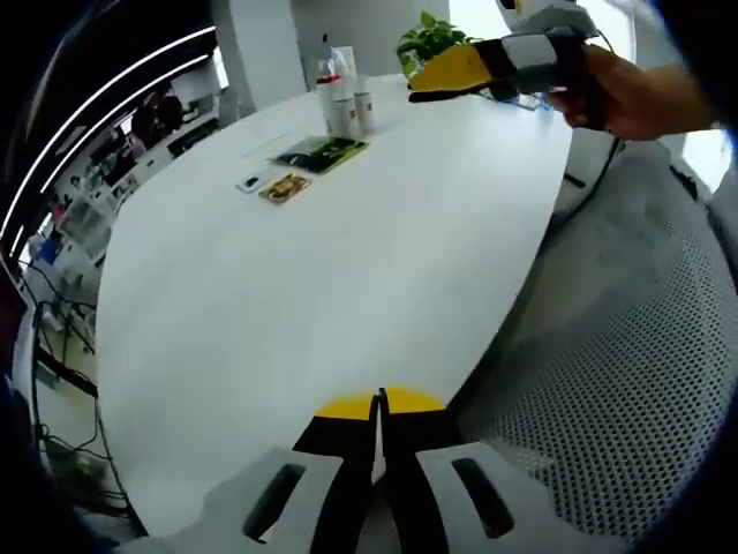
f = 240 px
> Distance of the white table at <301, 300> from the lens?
199 millimeters.
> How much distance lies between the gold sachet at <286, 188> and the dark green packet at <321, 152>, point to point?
Looks like 105 millimeters.
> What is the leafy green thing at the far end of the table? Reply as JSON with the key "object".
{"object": "plant"}
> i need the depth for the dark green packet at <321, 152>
Its depth is about 367 millimeters.
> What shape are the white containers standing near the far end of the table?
Upright cylinders
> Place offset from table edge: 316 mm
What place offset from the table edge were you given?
The place offset from the table edge is 316 mm.
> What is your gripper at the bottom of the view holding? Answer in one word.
Nothing
